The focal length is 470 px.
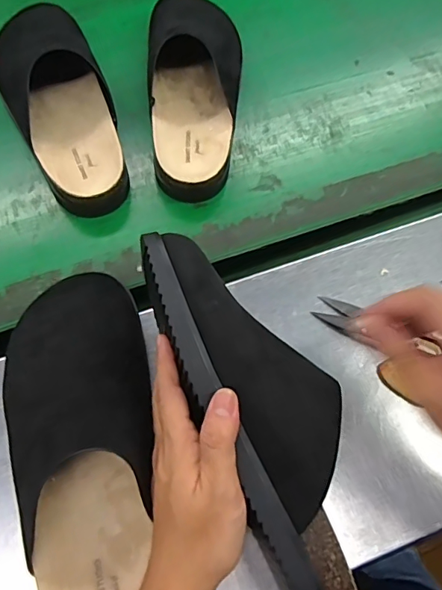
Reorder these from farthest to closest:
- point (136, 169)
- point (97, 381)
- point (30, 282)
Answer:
1. point (136, 169)
2. point (30, 282)
3. point (97, 381)

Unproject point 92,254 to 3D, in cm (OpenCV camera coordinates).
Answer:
(-12.8, -4.1, 46.4)

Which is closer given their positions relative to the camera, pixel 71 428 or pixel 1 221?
pixel 71 428

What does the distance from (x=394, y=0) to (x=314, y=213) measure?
0.34 meters

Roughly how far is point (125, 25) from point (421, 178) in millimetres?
402

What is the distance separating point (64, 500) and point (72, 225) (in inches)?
10.25

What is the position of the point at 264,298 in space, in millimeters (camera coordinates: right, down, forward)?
(40, 3, 431)

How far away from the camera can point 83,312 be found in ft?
1.19

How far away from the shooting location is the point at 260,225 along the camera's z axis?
48.2 cm

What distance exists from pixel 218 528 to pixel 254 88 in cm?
48.0

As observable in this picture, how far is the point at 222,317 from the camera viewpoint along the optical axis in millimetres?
306

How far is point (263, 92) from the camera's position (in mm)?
557

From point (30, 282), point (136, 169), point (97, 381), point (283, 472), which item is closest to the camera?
point (283, 472)

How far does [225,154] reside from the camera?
47.5cm

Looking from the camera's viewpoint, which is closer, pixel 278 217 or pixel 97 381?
pixel 97 381

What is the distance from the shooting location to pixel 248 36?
0.59m

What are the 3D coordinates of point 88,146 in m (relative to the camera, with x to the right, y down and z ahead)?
(-0.136, -0.153, 0.475)

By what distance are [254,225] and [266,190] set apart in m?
0.05

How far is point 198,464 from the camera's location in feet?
0.91

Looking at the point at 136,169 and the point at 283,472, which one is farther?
the point at 136,169

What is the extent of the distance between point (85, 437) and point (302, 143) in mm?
387

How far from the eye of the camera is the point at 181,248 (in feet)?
1.05

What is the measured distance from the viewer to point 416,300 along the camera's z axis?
0.28m
